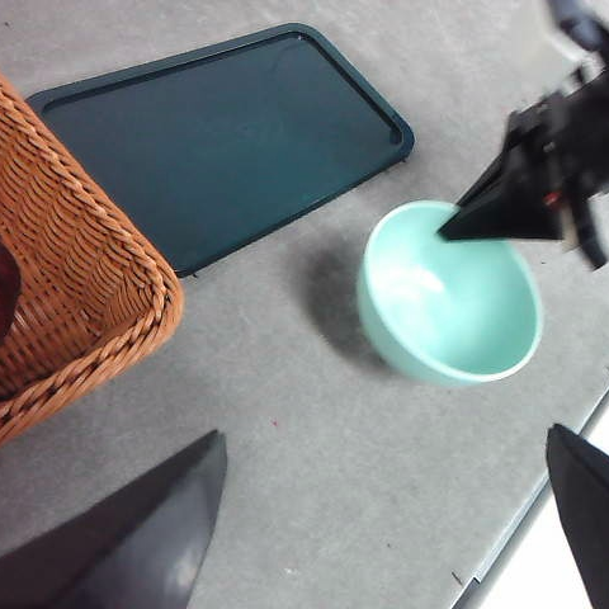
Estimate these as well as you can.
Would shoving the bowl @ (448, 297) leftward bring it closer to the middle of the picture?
yes

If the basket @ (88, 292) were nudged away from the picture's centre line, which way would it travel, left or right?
left

